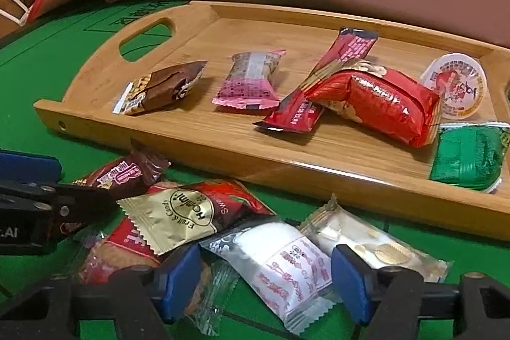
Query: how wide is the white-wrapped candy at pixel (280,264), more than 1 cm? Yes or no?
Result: yes
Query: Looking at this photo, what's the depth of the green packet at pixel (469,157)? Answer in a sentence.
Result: The green packet at pixel (469,157) is at a depth of 18.5 cm.
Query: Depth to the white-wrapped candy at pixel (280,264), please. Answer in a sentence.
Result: In this image, the depth of the white-wrapped candy at pixel (280,264) is roughly 15.2 cm.
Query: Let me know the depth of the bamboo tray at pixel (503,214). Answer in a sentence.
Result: Seen from the camera, the bamboo tray at pixel (503,214) lies at a depth of 16.2 cm.
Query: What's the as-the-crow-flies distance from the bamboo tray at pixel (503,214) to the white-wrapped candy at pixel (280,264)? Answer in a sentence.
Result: distance from the bamboo tray at pixel (503,214) to the white-wrapped candy at pixel (280,264) is roughly 11.3 cm
